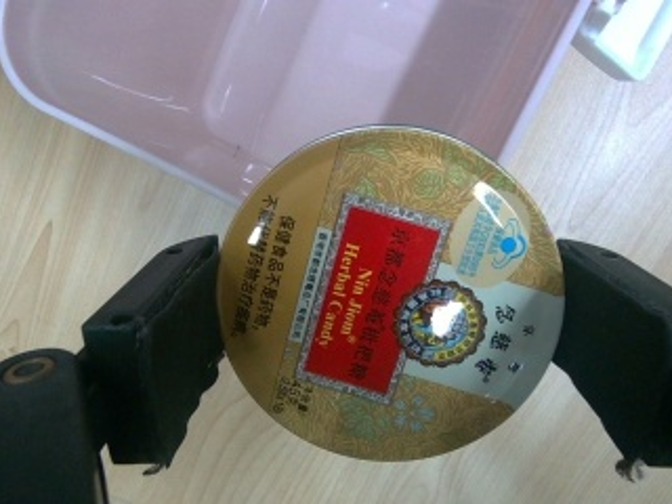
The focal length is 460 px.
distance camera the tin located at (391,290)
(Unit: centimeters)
Its depth is about 8.7 centimeters.
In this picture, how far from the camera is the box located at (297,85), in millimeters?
That's 249 millimeters.
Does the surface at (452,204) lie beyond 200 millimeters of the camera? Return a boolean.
False
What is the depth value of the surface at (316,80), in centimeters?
It's about 24.7 centimeters away.
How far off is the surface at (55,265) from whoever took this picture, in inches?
Looks like 11.5 inches.
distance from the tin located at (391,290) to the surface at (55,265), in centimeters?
It's about 27.9 centimeters.
